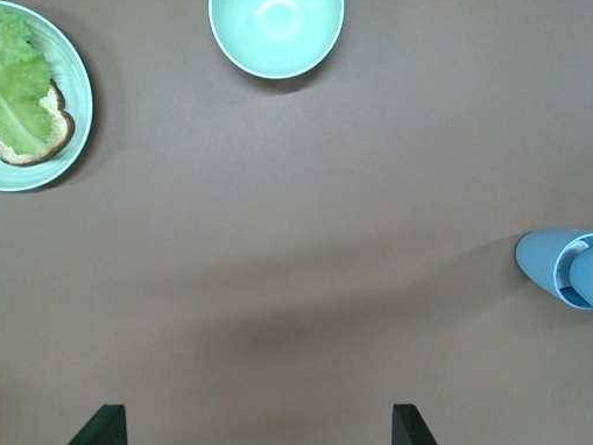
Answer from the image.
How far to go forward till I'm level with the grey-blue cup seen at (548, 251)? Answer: 30.5 cm
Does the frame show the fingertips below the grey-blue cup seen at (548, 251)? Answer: yes
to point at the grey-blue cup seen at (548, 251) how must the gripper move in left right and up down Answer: 27.8 cm right and 2.8 cm up
